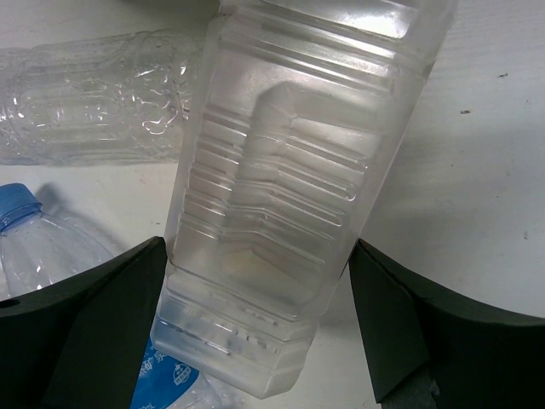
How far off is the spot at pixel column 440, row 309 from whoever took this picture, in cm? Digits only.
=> 7.4
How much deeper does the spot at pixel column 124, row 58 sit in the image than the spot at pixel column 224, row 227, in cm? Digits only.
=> 6.2
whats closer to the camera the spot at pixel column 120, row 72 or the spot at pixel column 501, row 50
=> spot at pixel column 501, row 50
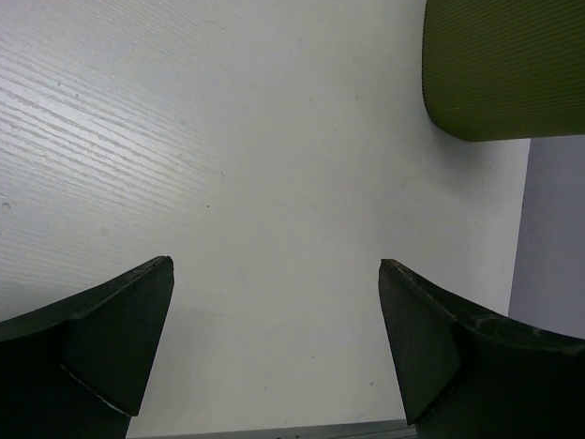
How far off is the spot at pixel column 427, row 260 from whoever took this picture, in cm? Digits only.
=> 49.9
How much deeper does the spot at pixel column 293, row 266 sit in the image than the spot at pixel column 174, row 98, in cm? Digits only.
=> 7.7
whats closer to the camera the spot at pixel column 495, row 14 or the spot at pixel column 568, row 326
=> spot at pixel column 495, row 14
